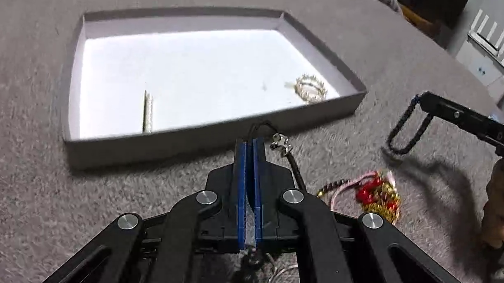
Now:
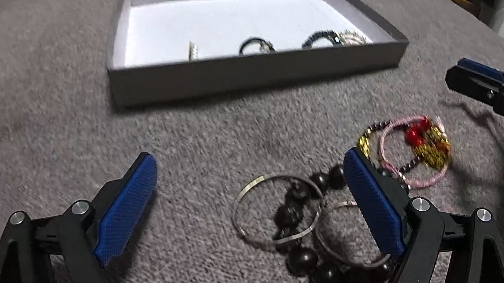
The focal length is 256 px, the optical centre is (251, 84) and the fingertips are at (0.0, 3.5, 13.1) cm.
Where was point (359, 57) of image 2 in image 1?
[315, 112]
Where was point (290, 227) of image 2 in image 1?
out of view
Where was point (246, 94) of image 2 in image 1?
[201, 155]
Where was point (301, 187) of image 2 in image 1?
[255, 255]
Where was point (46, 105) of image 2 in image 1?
[6, 160]
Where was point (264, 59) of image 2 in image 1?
[218, 126]
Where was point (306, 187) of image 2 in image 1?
[260, 254]
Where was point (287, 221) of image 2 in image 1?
out of view
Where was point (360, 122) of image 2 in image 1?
[313, 183]
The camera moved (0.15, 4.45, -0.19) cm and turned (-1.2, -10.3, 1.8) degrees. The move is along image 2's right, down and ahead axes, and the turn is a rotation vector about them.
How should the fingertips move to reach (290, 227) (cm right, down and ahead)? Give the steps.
Same point in image 1: out of view, so can't triangulate
Depth by eye ≈ 11.5 cm
Right of the camera ≈ 2.0 cm
Down from the camera ≈ 7.3 cm
From the fingertips = (right, down, depth) - fingertips = (2.0, 7.3, 11.5) - (0.0, 3.5, 13.1) = (2.0, 3.8, -1.6) cm
If I closed now, would that point be between the fingertips? no
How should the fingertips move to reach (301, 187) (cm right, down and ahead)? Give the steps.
Same point in image 1: (255, 255)
Lens distortion: too large to triangulate
Depth by eye ≈ 13.2 cm
Right of the camera ≈ 2.8 cm
Down from the camera ≈ 5.7 cm
From the fingertips = (right, down, depth) - fingertips = (2.8, 5.7, 13.2) - (0.0, 3.5, 13.1) = (2.8, 2.2, 0.1) cm
If I closed now, would that point be between the fingertips? no
